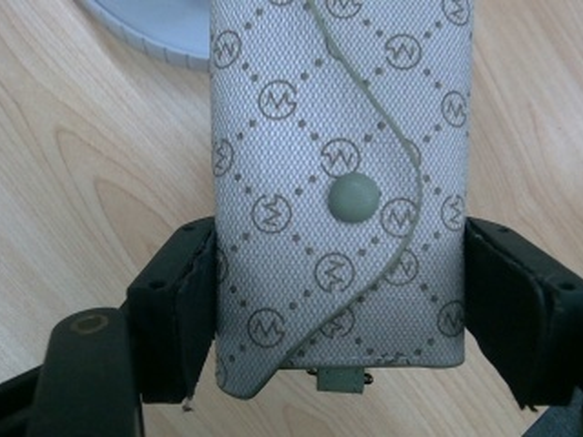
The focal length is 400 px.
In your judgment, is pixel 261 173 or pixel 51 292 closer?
pixel 261 173

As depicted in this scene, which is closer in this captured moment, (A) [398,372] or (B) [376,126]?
(B) [376,126]

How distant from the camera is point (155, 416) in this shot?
0.19 m

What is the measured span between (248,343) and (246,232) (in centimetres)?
2.4

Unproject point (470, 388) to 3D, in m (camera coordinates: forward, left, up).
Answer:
(0.230, -0.106, -0.101)

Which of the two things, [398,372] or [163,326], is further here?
[398,372]

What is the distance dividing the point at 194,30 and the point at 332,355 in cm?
16.3

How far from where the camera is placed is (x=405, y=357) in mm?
85

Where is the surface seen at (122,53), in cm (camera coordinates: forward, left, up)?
(19.0, 8.0, 7.8)

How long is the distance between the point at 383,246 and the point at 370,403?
16.7 cm

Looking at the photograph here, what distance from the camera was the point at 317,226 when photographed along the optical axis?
0.270ft

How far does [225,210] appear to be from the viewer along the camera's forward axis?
0.09 metres

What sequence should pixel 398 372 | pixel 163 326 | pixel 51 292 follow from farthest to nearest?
1. pixel 398 372
2. pixel 51 292
3. pixel 163 326

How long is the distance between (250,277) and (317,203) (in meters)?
0.02

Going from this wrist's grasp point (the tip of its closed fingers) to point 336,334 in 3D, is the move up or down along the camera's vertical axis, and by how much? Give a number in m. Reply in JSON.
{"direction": "down", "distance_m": 0.018}

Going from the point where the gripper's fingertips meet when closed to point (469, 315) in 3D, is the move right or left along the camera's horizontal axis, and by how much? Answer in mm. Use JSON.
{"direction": "right", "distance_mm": 27}

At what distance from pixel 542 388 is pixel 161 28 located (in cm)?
19.3

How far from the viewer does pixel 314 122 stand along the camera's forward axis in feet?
0.26

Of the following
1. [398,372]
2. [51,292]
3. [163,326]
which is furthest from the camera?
[398,372]

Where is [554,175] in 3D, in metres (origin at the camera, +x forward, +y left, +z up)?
(0.240, -0.165, 0.027)

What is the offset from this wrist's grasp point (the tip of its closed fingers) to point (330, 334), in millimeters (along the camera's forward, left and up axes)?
(-27, 4, -18)

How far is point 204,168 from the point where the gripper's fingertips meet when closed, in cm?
10.7

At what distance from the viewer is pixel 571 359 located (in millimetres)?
65

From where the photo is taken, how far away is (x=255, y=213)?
83 mm

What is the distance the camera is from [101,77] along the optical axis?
18.9cm

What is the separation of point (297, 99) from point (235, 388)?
63mm

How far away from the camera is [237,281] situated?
0.279ft
